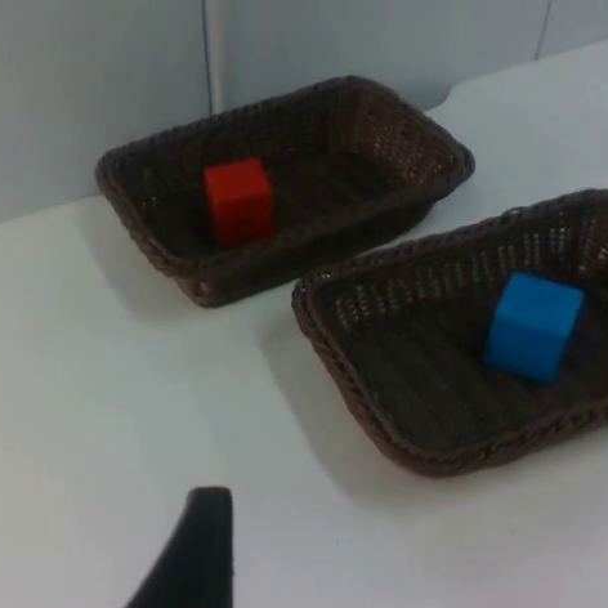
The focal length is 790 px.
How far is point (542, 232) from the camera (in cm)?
62.5
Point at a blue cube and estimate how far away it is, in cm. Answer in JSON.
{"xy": [536, 314], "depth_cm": 54.2}
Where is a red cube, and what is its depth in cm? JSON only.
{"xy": [238, 190], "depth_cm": 65.3}
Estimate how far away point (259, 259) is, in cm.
60.1
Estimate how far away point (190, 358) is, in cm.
62.1
